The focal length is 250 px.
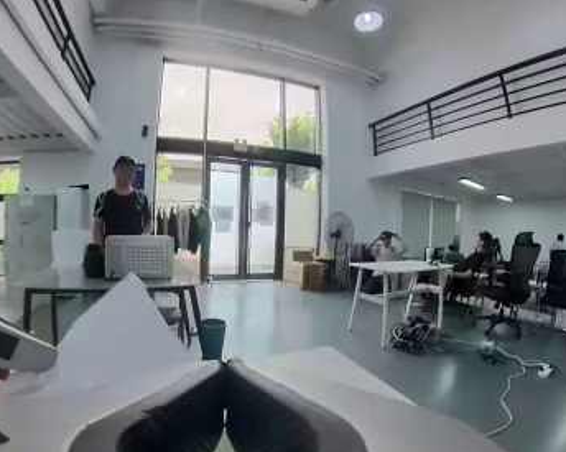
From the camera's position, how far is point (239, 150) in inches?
230.80

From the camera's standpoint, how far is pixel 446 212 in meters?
8.667

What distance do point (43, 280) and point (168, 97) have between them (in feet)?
17.065

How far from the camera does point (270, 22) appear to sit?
18.244 feet

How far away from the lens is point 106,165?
14.371 feet

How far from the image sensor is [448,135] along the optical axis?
17.200ft

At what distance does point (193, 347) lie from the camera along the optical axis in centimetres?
252.2

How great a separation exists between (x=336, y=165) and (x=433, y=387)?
566.3cm

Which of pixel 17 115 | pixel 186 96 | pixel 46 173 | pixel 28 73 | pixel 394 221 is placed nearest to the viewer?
pixel 28 73

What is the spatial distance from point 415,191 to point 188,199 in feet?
22.630

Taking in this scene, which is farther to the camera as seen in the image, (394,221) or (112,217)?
(394,221)

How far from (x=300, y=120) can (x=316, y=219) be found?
108.53 inches

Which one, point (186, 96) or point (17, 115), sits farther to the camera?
point (186, 96)

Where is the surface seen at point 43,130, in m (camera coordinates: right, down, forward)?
(-4.733, -2.058, 3.459)

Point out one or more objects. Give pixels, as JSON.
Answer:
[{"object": "sheet", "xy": [114, 324]}]

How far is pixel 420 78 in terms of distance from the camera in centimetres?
575.0

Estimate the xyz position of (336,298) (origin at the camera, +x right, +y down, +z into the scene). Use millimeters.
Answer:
(1098, 1437, 4982)

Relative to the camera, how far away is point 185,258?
210.19 inches
